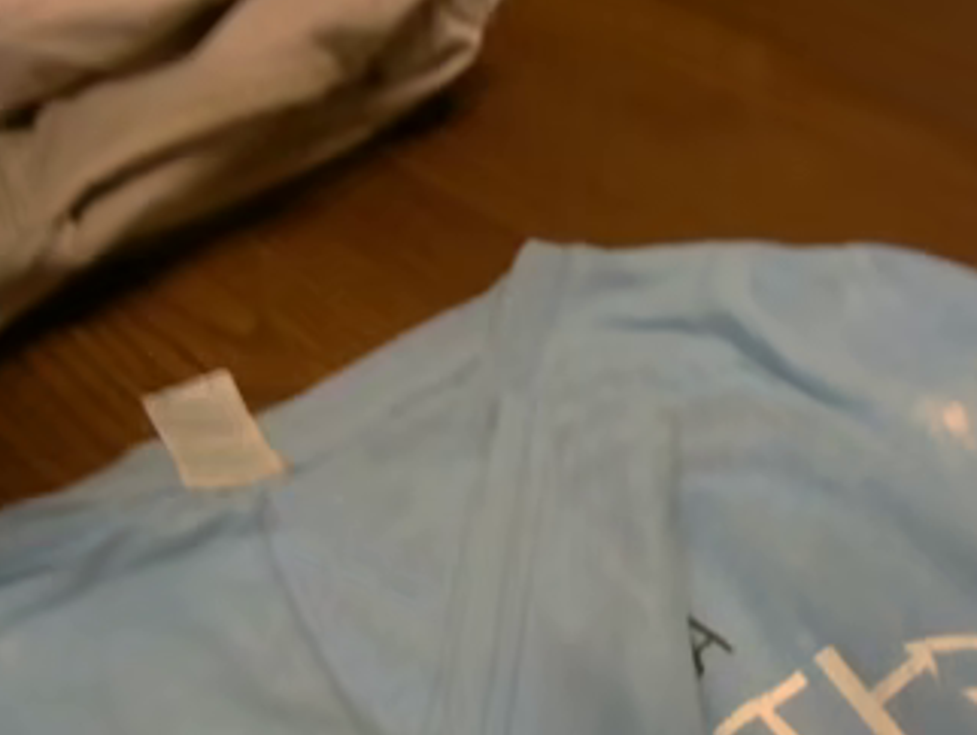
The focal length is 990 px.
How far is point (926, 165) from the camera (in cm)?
35.8
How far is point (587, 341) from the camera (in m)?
0.293
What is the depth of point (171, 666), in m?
0.234
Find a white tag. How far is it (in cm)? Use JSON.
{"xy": [201, 417], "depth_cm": 28.3}
